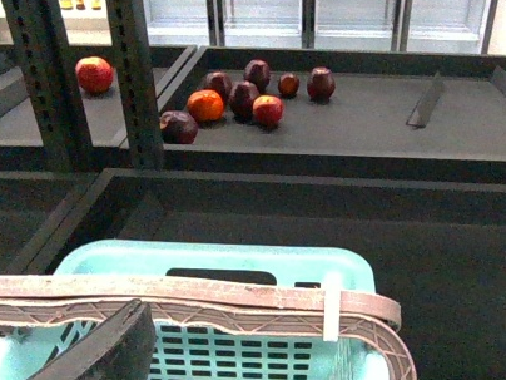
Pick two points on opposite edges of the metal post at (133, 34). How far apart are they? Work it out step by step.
True size: about 5.3 cm
Edges: (112, 38), (147, 32)
Apparent size = sqrt((147 - 112)^2 + (38 - 32)^2) = 36 px
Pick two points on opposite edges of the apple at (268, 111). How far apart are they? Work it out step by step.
True size: about 7.4 cm
Edges: (268, 95), (268, 127)
Apparent size = 127 - 95 = 32 px
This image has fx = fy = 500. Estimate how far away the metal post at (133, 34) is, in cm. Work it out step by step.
Depth = focal length * true size / apparent size = 500 * 5.3 / 36 = 73.6 cm
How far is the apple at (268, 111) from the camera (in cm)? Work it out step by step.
Depth = focal length * true size / apparent size = 500 * 7.4 / 32 = 115.6 cm
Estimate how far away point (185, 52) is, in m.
1.503
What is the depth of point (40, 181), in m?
0.865
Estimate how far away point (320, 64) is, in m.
1.577
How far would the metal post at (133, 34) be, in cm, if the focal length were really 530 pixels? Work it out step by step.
Depth = focal length * true size / apparent size = 530 * 5.3 / 36 = 78.0 cm
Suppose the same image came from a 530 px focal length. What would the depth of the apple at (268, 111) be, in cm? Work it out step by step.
Depth = focal length * true size / apparent size = 530 * 7.4 / 32 = 122.6 cm
